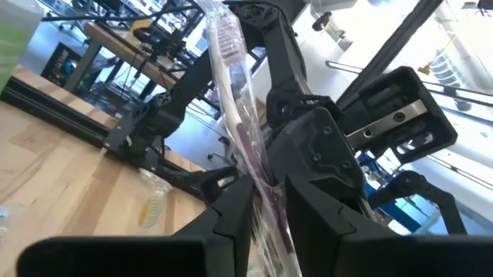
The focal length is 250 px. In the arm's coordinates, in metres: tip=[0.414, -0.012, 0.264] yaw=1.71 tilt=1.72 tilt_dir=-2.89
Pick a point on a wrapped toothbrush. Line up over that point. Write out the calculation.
Wrapped toothbrush: at (265, 201)
Where the gripper would land: below the picture
Gap right in the picture: about 0.005 m
Gap up in the picture: about 0.004 m
Picture right, in the arm's axes = (cos(yaw), sin(yaw)) = (cos(1.71), sin(1.71)) = (-0.139, 0.990)
Picture up, in the arm's axes = (-sin(yaw), cos(yaw)) = (-0.990, -0.139)
Move = gap right * picture right + gap up * picture up = 0.005 * (-0.139, 0.990) + 0.004 * (-0.990, -0.139) = (-0.005, 0.004) m
Target = tip + move = (0.414, -0.012) + (-0.005, 0.004) = (0.409, -0.008) m
Distance to move = sqrt((-0.005)^2 + 0.004^2) = 0.006 m
Lined up before the move (within 0.02 m)? 0.006 < 0.02, so yes
